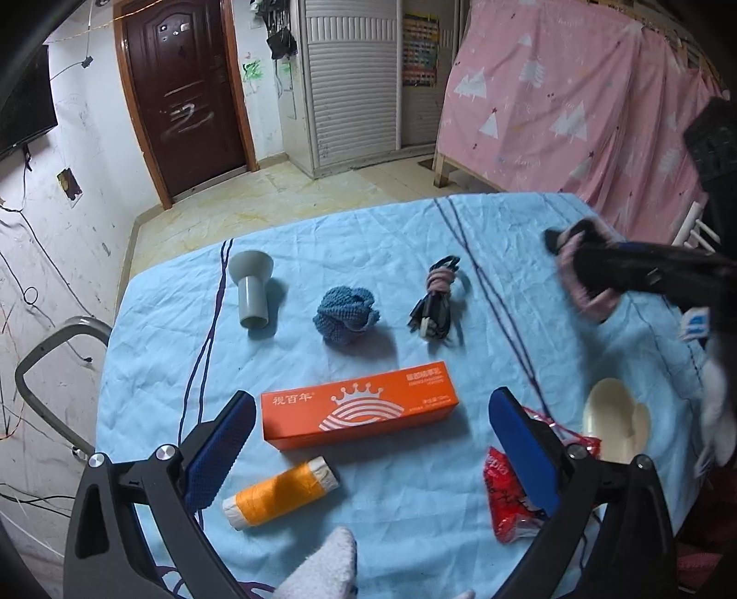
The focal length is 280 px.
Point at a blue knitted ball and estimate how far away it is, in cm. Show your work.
Pixel: (346, 314)
Edge pixels: (317, 331), (373, 295)
Span in pixels = sqrt((373 - 317)^2 + (331 - 295)^2) = 67 px
Actual span: about 3.7 cm
Depth = focal length * actual span / span in pixels = 280 * 3.7 / 67 = 15.5 cm
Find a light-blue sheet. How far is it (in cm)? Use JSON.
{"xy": [378, 240], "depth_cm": 23.0}
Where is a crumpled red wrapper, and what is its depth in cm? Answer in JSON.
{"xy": [506, 497], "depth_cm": 9.9}
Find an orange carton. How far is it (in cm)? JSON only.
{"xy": [359, 409], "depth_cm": 12.0}
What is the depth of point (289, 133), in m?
1.88
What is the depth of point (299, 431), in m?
0.11
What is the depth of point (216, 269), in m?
0.21
